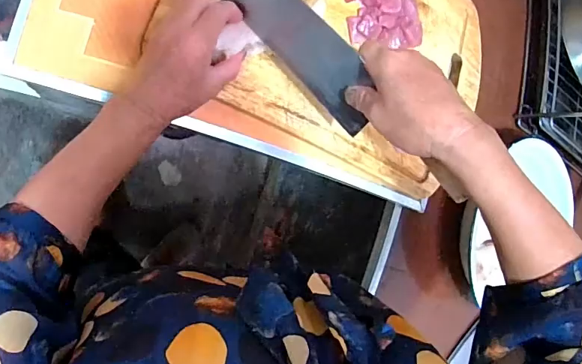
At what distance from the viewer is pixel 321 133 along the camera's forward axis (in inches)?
18.62

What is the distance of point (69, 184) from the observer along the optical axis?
0.302m

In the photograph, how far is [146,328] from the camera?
0.744 feet

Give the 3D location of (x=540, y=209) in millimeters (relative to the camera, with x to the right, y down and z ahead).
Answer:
(168, 14, 274)

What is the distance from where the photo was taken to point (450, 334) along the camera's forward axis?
54.2 cm

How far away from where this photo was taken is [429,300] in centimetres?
61.1

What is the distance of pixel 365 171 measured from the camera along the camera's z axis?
505mm

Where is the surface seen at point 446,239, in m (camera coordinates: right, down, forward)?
(0.214, 0.072, 0.600)

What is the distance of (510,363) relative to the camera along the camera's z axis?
309 millimetres

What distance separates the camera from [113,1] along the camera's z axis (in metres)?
0.395

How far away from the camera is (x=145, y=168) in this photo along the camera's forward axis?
3.676 ft
